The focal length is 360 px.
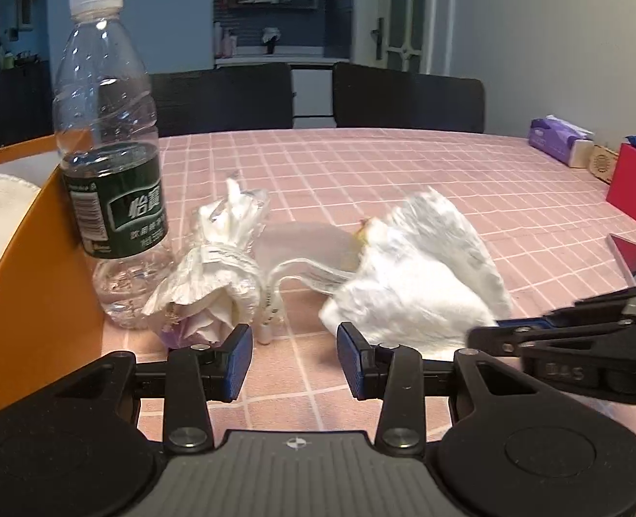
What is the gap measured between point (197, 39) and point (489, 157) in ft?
5.19

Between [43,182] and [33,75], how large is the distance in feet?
10.85

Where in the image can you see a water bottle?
[111, 154]

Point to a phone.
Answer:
(633, 254)

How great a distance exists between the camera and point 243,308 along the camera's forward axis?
0.20 m

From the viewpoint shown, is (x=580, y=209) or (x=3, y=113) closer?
(x=580, y=209)

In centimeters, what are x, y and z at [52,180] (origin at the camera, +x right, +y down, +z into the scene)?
(-14.8, -4.2, 15.9)

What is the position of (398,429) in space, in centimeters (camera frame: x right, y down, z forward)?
(1.6, 3.3, 6.4)

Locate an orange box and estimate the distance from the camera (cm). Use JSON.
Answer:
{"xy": [31, 290], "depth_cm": 11.9}

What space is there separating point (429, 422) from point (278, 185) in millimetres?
340

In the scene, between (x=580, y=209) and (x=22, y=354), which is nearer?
(x=22, y=354)

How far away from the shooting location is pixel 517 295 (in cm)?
28.9

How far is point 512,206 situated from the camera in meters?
0.45

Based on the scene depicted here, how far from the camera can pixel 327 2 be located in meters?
2.00

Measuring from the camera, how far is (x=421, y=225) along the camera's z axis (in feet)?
0.70

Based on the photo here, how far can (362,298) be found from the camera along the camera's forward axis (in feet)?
0.63

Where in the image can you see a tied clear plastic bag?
(217, 279)

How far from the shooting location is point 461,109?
2.608ft

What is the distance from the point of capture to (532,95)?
32.32 inches

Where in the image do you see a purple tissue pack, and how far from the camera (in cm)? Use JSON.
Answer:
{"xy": [558, 146], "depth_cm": 67.7}

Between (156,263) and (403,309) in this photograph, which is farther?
(156,263)

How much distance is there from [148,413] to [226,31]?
92.93 inches
